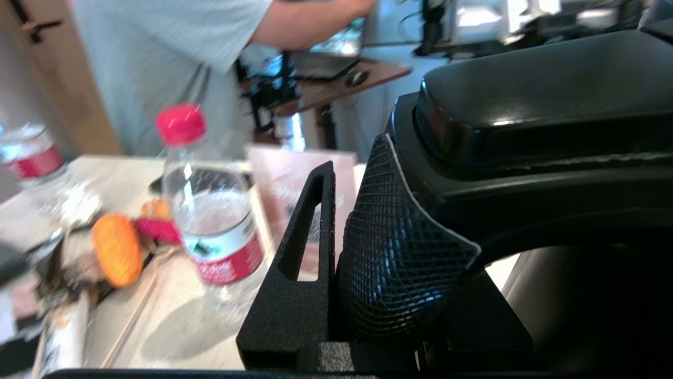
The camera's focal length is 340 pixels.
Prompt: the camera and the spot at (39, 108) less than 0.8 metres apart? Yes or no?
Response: No.

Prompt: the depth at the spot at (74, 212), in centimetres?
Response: About 47.9 centimetres.

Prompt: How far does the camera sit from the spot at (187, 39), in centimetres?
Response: About 65.4 centimetres.

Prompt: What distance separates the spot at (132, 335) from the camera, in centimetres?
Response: About 33.7 centimetres.

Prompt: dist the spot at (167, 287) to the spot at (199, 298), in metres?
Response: About 0.045 metres.

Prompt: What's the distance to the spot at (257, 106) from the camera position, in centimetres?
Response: About 103.8 centimetres.

